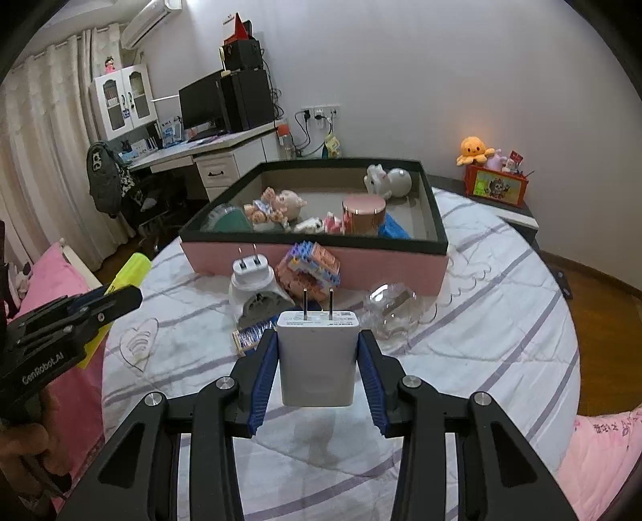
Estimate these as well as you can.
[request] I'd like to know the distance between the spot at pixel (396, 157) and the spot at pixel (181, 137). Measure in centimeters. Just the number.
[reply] 178
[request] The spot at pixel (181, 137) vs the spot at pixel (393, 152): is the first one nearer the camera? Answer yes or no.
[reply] No.
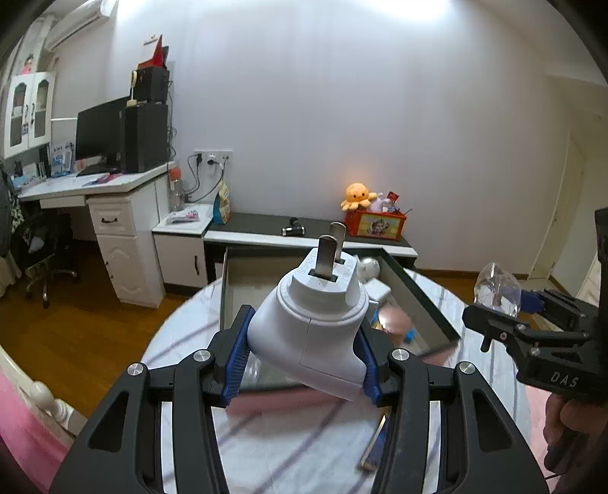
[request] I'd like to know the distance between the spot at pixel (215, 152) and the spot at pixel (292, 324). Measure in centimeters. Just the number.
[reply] 139
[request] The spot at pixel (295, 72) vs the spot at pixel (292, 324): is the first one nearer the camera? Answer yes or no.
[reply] No.
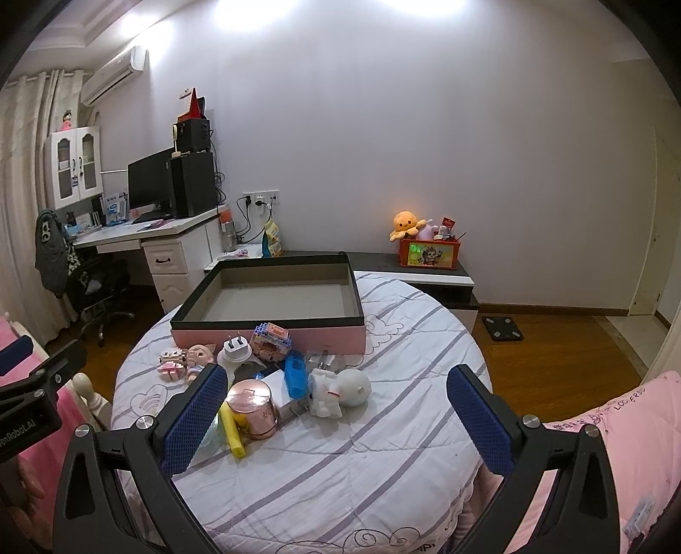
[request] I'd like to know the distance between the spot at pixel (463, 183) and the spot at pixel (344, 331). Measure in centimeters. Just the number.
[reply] 141
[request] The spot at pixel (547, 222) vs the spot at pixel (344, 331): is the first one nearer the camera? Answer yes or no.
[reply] No.
